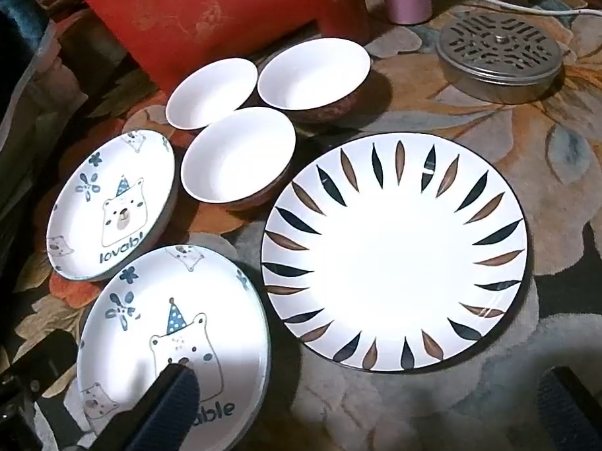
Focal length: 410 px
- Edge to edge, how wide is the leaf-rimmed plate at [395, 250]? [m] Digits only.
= 0.205
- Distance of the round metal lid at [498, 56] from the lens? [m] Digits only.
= 0.364
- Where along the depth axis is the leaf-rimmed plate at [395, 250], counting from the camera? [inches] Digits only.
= 12.8
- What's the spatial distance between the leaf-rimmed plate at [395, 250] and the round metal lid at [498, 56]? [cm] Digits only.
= 23.5
